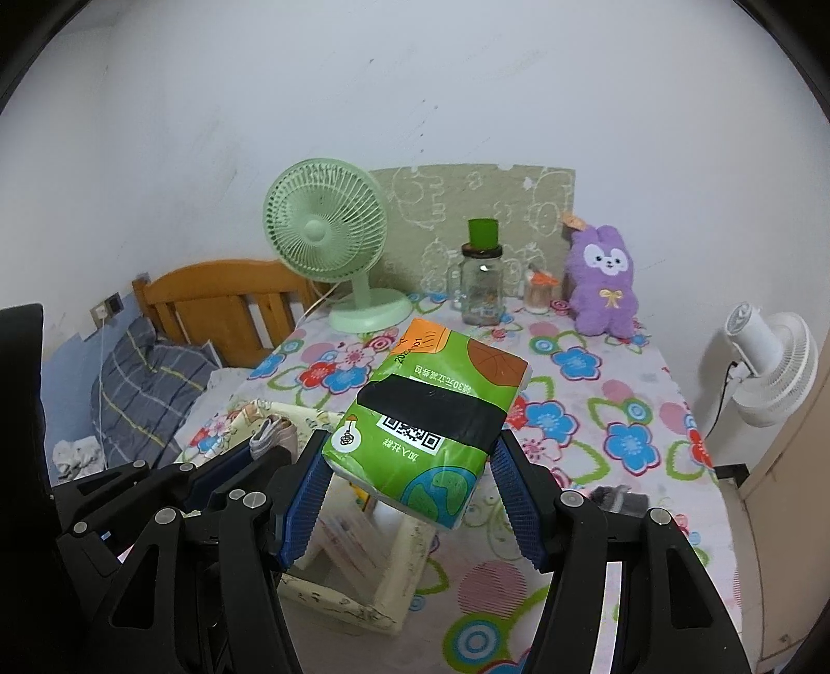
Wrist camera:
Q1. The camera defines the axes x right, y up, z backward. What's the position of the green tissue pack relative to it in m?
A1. 0.002, -0.025, -0.105

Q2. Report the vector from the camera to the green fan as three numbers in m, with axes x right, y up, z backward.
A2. -0.130, 0.202, -0.431

